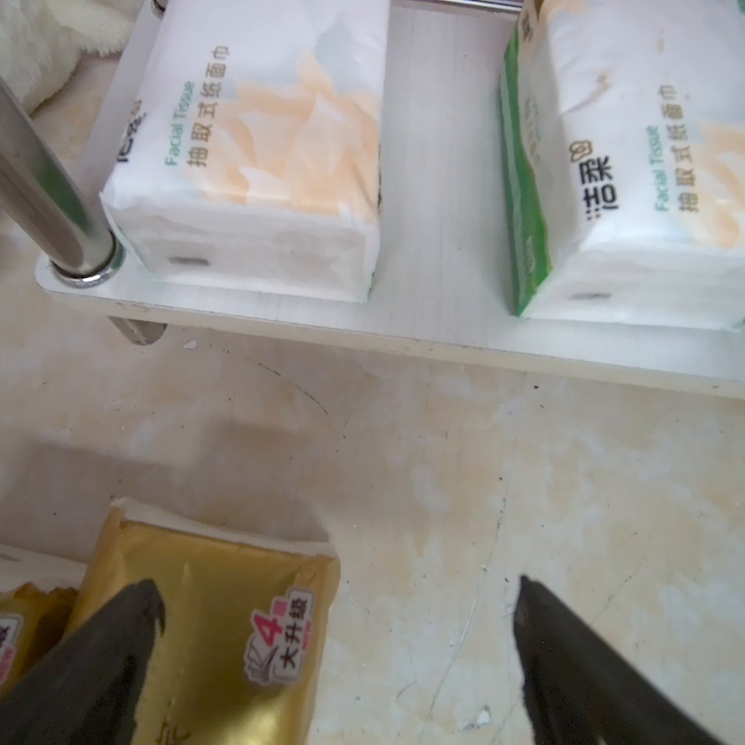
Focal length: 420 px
With respect to the gripper tips, the lateral displacement of the white pack at 239,197 is 0.028 m to the left.
In the gripper's forward direction, the gap from the tips to the white pack at 239,197 measures 0.074 m.
